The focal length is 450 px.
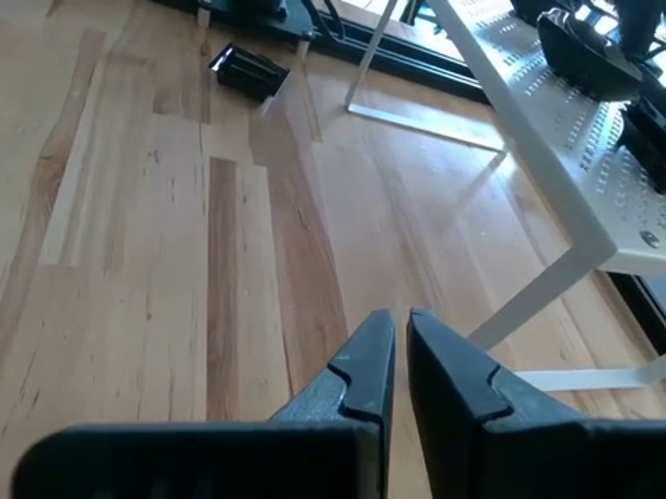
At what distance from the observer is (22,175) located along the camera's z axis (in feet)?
0.912

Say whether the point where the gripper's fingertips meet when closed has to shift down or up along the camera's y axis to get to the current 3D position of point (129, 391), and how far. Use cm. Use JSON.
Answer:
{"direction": "down", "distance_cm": 5.1}

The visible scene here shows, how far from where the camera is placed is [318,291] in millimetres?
305

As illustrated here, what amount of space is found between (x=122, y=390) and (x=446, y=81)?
0.531 metres

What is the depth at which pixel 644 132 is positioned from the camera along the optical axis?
0.236m

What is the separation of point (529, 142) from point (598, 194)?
0.144ft

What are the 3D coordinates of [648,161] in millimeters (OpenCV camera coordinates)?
(172, -48, 232)

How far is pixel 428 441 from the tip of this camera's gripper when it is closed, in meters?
0.031

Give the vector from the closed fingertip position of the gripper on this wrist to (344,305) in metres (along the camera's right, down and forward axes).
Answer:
(-0.009, 0.020, 0.197)

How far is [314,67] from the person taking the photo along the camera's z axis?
50.2cm

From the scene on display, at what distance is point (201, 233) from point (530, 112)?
211mm

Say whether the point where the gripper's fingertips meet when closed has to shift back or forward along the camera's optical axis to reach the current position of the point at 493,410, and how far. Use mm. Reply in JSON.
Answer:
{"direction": "back", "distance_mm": 49}

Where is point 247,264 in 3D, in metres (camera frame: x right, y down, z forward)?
(-0.055, 0.010, 0.298)

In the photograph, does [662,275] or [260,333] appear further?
[260,333]

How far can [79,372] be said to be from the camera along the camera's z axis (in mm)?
221

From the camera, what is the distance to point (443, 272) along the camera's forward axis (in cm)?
36.4

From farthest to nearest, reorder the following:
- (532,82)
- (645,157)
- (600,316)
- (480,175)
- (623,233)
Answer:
(480,175), (600,316), (532,82), (645,157), (623,233)

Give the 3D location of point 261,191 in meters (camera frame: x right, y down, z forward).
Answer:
(-0.053, -0.044, 0.344)

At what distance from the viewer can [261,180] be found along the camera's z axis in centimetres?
35.2

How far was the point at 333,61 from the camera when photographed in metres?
0.527

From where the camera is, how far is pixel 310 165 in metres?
0.388

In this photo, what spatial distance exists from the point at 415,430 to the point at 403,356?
0.157 ft

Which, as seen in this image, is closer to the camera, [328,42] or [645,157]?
[645,157]

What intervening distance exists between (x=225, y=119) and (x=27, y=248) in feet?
0.615

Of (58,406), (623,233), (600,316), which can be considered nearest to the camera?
(623,233)

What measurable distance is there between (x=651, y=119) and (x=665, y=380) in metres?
0.266

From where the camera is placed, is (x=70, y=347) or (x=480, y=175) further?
(x=480, y=175)
